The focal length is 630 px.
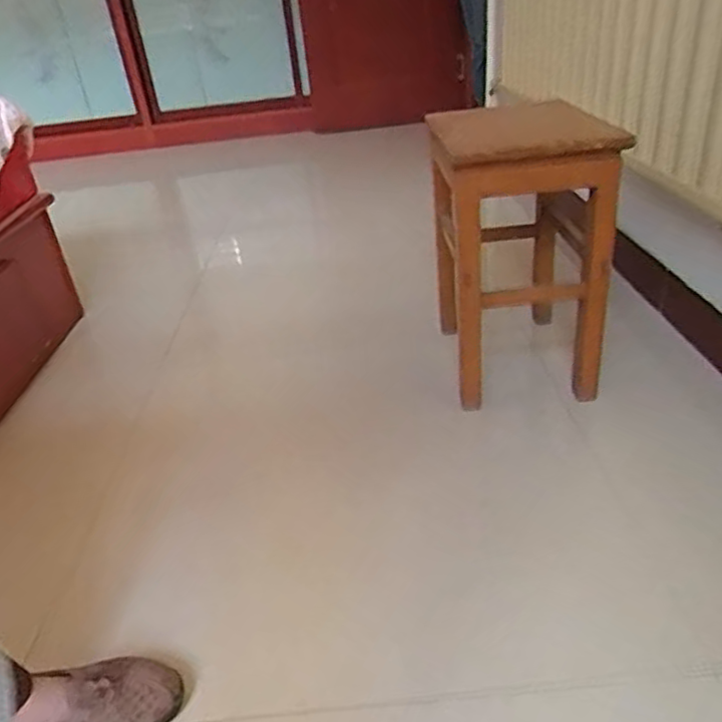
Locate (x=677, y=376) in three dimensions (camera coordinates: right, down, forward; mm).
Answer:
(577, 28, 1144)

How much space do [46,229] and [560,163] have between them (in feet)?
3.562

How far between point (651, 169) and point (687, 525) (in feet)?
2.120

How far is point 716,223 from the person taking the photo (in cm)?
102.7

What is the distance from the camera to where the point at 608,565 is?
1.341 m

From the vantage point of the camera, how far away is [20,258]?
4.084 ft

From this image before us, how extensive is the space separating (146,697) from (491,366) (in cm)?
94.4

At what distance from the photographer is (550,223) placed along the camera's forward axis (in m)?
1.095

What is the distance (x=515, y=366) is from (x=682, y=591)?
0.521 metres

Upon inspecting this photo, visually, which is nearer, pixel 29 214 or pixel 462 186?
pixel 462 186

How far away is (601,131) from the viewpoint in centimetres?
94.8

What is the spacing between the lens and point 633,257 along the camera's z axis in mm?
1320

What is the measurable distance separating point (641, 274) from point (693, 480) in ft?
1.405

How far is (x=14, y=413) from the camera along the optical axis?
3.597 feet

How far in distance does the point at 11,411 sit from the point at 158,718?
658mm

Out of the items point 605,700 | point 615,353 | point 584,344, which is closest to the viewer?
point 605,700

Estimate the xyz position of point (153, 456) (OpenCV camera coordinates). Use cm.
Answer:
(-37.9, 17.5, 114.7)

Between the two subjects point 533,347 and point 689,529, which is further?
point 533,347

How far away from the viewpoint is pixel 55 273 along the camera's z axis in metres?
1.376

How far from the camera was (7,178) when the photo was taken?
126.9 centimetres

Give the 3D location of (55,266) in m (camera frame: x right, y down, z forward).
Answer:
(-0.677, -0.210, 1.389)

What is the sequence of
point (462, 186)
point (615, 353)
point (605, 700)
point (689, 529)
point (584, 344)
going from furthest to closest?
point (615, 353), point (689, 529), point (584, 344), point (462, 186), point (605, 700)
